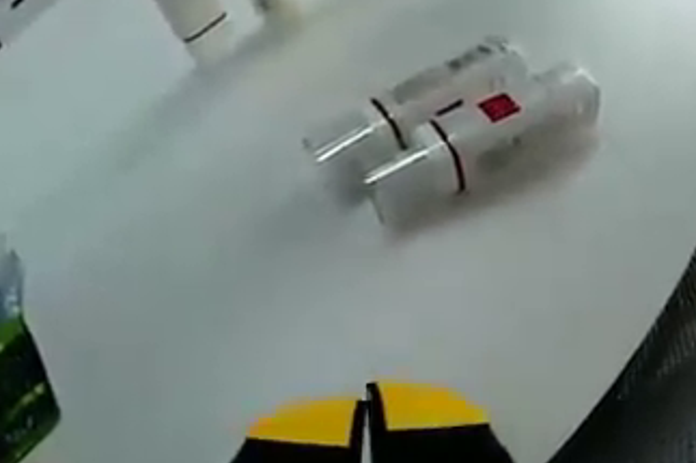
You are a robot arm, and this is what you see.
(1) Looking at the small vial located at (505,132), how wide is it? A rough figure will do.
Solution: I'd say 3 centimetres.
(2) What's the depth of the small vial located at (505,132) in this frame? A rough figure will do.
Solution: The depth is 19 centimetres.
